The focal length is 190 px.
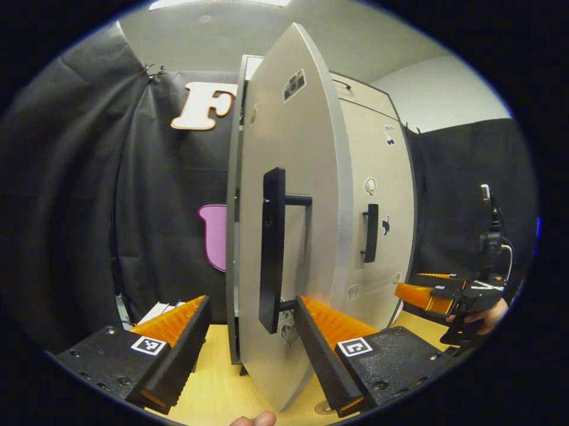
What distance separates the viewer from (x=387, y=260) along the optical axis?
1.376ft

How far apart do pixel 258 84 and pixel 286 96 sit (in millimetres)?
154

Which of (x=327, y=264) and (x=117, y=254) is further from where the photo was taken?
(x=117, y=254)

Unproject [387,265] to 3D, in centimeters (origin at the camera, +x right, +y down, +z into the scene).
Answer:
(27.0, 15.0, 42.0)

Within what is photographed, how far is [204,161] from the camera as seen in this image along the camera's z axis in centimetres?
60.2

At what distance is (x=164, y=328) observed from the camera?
0.074 meters

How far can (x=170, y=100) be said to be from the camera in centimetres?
52.8

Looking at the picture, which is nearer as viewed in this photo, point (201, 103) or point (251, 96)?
point (251, 96)

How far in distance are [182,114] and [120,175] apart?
0.342m

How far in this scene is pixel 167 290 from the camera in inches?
21.47

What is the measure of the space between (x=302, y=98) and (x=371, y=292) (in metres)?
0.476

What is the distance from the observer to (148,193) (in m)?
0.522

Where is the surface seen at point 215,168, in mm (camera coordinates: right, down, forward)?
(-239, -182, 619)

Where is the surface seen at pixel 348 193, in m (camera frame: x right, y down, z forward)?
(0.045, -0.015, 0.125)

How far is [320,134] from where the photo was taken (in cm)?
13.9

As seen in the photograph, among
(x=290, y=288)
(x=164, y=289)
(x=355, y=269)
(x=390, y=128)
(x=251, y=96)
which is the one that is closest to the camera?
(x=290, y=288)

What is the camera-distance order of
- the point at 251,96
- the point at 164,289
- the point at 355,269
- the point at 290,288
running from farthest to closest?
the point at 164,289, the point at 355,269, the point at 251,96, the point at 290,288

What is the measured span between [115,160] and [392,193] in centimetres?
82.2

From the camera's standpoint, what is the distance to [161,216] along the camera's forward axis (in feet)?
1.799

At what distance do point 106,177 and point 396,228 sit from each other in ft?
2.781

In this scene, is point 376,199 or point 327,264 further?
point 376,199

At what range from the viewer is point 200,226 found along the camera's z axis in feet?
1.991

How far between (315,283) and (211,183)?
1.910ft
